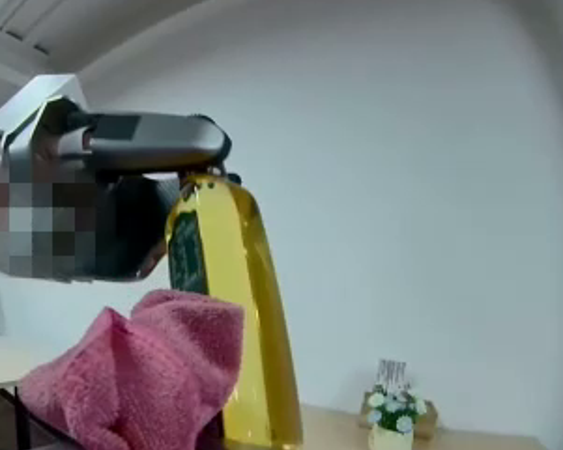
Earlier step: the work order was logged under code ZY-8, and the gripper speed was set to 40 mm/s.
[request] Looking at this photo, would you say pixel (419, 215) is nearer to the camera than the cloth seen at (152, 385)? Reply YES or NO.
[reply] NO
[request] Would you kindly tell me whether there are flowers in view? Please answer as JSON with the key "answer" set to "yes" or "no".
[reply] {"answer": "yes"}
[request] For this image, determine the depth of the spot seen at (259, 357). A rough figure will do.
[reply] Looks like 11 cm.
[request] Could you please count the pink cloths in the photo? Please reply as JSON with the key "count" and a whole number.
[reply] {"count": 1}
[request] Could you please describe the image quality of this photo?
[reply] The photo is rather soft and low in resolution, with a pixelated patch on the left side.
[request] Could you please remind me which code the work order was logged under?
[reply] The work order was logged under code ZY-8.
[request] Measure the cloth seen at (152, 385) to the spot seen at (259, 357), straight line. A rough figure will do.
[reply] The distance is about 5 cm.
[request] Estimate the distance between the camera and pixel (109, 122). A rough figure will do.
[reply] I'd estimate 15 cm.
